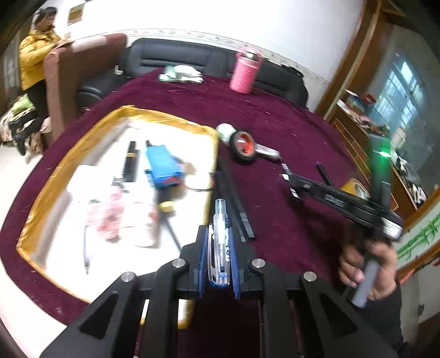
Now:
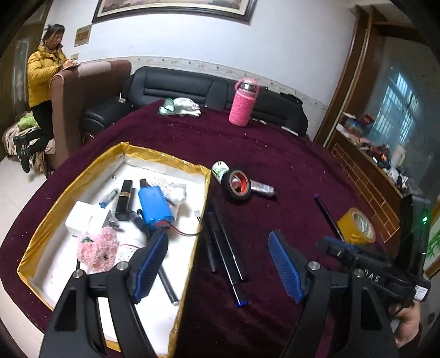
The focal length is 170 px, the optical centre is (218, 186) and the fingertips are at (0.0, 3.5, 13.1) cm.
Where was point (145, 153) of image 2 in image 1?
[149, 115]
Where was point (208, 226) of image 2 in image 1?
[216, 184]
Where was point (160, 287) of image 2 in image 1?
[169, 245]
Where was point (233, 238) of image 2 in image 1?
[240, 198]
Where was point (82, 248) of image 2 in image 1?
[87, 210]
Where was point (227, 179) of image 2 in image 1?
[232, 140]
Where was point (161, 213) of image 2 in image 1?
[170, 170]
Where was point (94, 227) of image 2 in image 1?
[99, 188]
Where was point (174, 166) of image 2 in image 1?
[180, 127]
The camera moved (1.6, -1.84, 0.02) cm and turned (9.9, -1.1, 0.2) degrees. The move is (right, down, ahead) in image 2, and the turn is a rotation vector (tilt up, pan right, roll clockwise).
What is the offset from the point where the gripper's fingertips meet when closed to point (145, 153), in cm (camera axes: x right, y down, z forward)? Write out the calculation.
Same point in image 1: (149, 115)
Lens distortion: too large to triangulate
Depth by eye ~ 29.3 cm
Right of the camera ~ -13.6 cm
Down from the camera ~ -6.2 cm
From the fingertips = (right, down, depth) - fingertips = (-13.6, -6.2, 29.3) - (0.0, 3.5, 13.1) = (-13.6, -9.7, 16.2) cm
Between the fingers? no
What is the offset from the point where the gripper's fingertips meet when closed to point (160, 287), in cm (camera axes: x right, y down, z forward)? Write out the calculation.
Same point in image 1: (169, 245)
Lens distortion: too large to triangulate
Depth by eye ~ 16.1 cm
Right of the camera ~ -6.7 cm
Down from the camera ~ 11.6 cm
From the fingertips = (right, down, depth) - fingertips = (-6.7, 11.6, 16.1) - (0.0, 3.5, 13.1) = (-6.7, 8.1, 3.0) cm
Between the fingers? no
